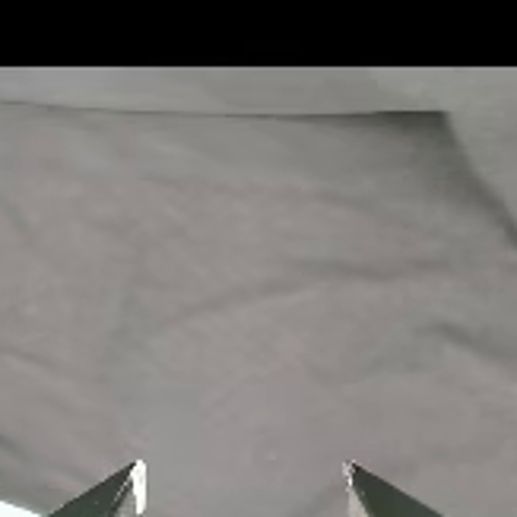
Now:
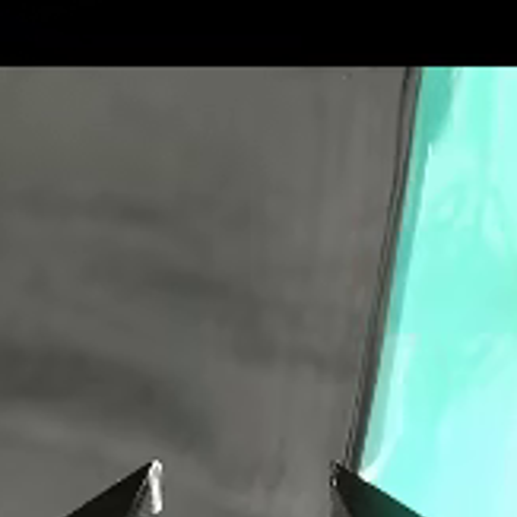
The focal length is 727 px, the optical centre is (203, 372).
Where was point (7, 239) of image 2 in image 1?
[304, 128]
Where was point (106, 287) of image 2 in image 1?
[381, 168]
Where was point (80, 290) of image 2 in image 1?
[358, 170]
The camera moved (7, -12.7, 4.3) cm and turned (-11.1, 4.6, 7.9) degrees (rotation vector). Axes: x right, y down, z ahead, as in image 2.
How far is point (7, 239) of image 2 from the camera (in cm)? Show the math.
Match in image 1: (304, 128)
Lens distortion: small
Without the rotation = (304, 128) rotated by (11.1, -4.6, -7.9) degrees = (204, -48)
Shift in y = -48 − 239 = -287 px
Pixels from centre = -48 − 372 = -420 px
Depth = (focal length × move down − pixels from centre × move ahead) / shift = (727 × (-12.7) − (-420) × 4.3) / (-287) = (-9232.9 − (-1806)) / (-287) = -7426.9 / (-287) = 25.9 cm
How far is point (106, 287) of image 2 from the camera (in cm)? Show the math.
Match in image 1: (381, 168)
Lens distortion: small
Without the rotation = (381, 168) rotated by (11.1, -4.6, -7.9) degrees = (290, -11)
Shift in y = -11 − 287 = -298 px
Pixels from centre = -11 − 372 = -383 px
Depth = (focal length × move down − pixels from centre × move ahead) / shift = (727 × (-12.7) − (-383) × 4.3) / (-298) = (-9232.9 − (-1646.9)) / (-298) = -7586 / (-298) = 25.5 cm
